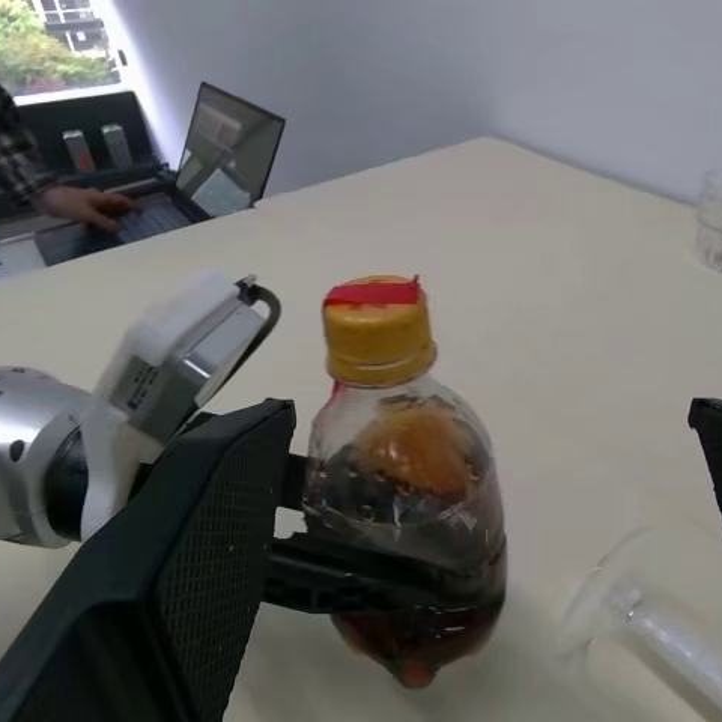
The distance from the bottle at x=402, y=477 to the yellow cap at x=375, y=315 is 0.049 m.
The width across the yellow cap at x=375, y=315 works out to 0.027 m.
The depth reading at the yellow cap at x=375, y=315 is 0.149 m.
